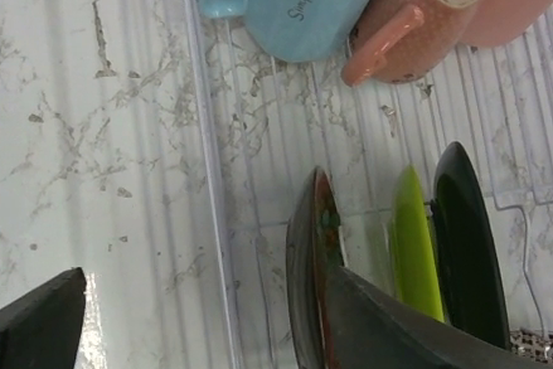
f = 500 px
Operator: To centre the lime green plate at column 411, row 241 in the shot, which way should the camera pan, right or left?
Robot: right
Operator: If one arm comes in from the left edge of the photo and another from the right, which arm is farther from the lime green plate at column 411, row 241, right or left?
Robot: left
